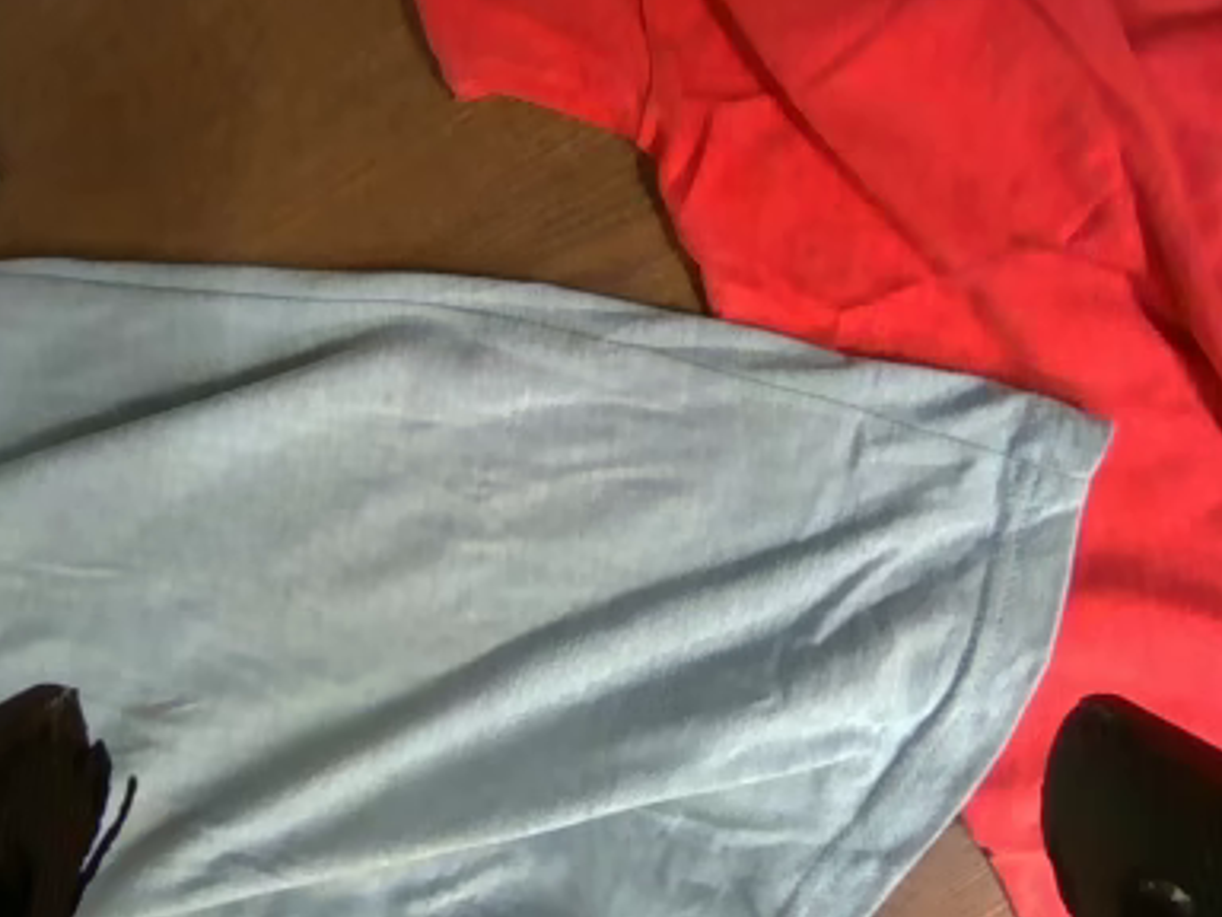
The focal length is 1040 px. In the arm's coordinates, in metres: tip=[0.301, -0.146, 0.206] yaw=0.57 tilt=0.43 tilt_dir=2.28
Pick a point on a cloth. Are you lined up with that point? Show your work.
Cloth: at (1099, 81)
Going straight down, the gripper lands at: (620, 481)
Error right in the picture ≈ 0.133 m
Error up in the picture ≈ 0.113 m
Picture right, in the arm's axes = (cos(yaw), sin(yaw)) = (cos(0.57), sin(0.57)) = (0.842, 0.540)
Picture up, in the arm's axes = (-sin(yaw), cos(yaw)) = (-0.540, 0.842)
Move = error right × picture right + error up × picture up = 0.133 × (0.842, 0.540) + 0.113 × (-0.540, 0.842) = (0.051, 0.167) m
Goal = tip + move = (0.301, -0.146) + (0.051, 0.167) = (0.352, 0.021) m
Length of the move = √(0.051² + 0.167²) = 0.175 m
Lined up (within 0.02 m)? 0.175 ≥ 0.02, so no
